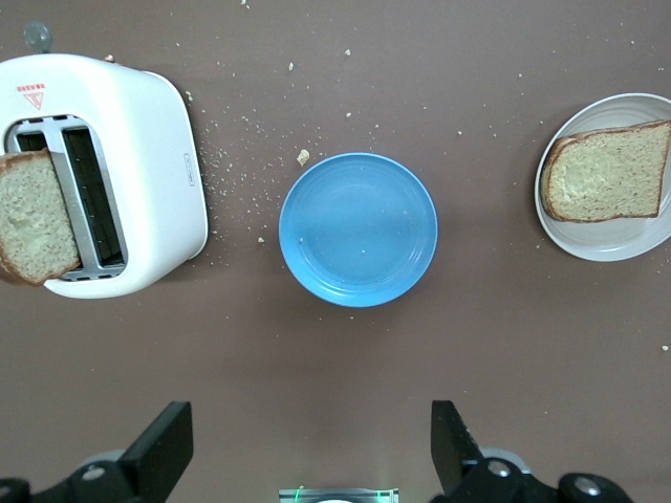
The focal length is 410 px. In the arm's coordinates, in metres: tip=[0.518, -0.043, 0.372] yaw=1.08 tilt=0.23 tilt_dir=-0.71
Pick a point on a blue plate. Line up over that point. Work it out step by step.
Blue plate: pixel (359, 228)
Where the gripper would land: (345, 214)
Offset right in the image ≈ 0.018 m
Offset up in the image ≈ -0.020 m
Image right, in the arm's axes = (cos(yaw), sin(yaw)) = (cos(1.08), sin(1.08)) = (0.471, 0.882)
Image up, in the arm's axes = (-sin(yaw), cos(yaw)) = (-0.882, 0.471)
Move = offset right · image right + offset up · image up = 0.018 · (0.471, 0.882) + (-0.020) · (-0.882, 0.471) = (0.026, 0.006) m
Target = tip + move = (0.518, -0.043) + (0.026, 0.006) = (0.544, -0.037) m
Distance to move = √(0.026² + 0.006²) = 0.027 m
Already lined up (within 0.02 m)? 0.027 ≥ 0.02, so no
